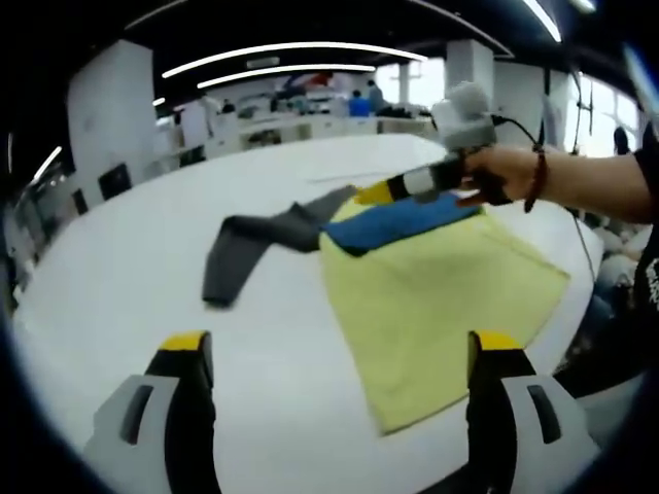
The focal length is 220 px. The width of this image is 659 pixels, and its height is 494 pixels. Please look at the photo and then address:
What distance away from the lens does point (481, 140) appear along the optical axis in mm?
176

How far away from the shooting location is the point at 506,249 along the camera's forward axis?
0.934ft

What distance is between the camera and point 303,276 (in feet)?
0.876

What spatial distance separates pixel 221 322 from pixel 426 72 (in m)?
6.080

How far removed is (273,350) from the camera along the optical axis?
0.185m

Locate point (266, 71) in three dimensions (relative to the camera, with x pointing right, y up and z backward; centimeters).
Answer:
(-200.1, 476.9, -449.9)

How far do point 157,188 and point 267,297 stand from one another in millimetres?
850

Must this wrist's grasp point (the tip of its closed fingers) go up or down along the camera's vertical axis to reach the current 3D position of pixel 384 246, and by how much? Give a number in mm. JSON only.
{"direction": "up", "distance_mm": 44}

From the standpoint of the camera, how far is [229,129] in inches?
72.22

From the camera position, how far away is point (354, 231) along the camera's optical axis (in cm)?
33.1

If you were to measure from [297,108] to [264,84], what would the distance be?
1455 mm

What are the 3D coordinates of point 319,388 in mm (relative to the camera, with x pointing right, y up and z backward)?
(-15, -124, -155)

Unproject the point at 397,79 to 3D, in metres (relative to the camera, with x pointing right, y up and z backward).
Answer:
(1.671, 4.507, -4.684)

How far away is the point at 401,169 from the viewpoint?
59.6cm

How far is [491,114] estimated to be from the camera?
16.4 centimetres

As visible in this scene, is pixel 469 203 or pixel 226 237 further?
pixel 226 237

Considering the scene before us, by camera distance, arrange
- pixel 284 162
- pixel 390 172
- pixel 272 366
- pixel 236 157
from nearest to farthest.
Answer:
pixel 272 366 < pixel 390 172 < pixel 284 162 < pixel 236 157

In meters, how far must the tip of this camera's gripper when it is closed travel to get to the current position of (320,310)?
0.105

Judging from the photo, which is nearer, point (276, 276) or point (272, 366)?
point (272, 366)

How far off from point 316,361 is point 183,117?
8.084 ft

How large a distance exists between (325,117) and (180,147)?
1.738m

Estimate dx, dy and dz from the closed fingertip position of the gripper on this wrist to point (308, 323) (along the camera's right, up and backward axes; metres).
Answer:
(-0.027, -0.033, -0.087)

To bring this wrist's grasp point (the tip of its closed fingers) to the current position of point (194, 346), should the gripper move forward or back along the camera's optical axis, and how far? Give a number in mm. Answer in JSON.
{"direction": "back", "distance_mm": 49}

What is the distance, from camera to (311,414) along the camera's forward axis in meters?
0.136

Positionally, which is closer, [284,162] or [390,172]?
[390,172]

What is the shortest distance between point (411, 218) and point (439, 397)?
0.282m

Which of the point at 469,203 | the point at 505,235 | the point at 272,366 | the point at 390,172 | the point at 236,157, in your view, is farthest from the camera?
the point at 236,157
